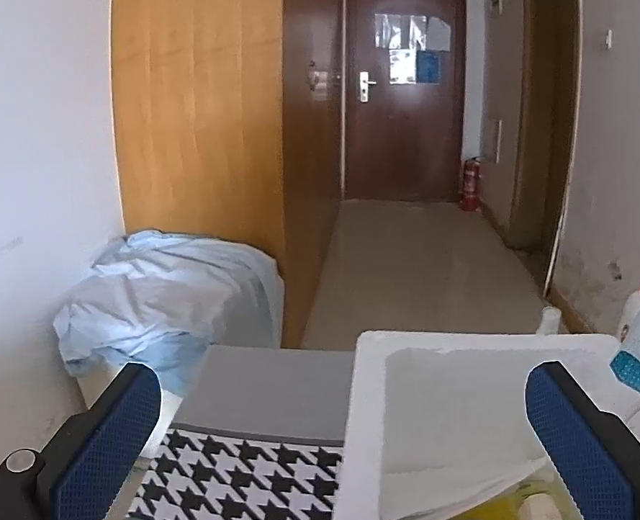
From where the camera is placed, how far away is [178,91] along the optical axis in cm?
127.4

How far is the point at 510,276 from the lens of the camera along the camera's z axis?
2.427 metres

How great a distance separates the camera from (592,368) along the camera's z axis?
0.239m

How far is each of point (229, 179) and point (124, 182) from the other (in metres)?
0.393

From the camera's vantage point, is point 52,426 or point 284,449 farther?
point 52,426

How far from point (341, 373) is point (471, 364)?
10.08 inches

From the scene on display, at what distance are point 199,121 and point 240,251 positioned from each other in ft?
1.412

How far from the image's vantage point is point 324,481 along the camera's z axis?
351 millimetres

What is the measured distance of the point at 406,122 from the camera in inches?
142.24

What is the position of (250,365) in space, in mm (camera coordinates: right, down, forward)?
(-83, 125, 510)

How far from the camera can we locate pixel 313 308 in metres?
2.152

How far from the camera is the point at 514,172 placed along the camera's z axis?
8.888 ft

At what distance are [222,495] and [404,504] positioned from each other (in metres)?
0.157

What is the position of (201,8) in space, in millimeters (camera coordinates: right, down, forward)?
(-370, -759, 1162)

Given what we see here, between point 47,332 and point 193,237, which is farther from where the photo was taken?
point 193,237

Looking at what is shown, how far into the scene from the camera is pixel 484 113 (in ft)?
11.211

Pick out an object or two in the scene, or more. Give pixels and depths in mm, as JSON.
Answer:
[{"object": "foam box", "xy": [483, 455], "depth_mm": 283}]

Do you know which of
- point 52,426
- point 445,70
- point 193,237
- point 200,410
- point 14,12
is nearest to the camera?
point 200,410
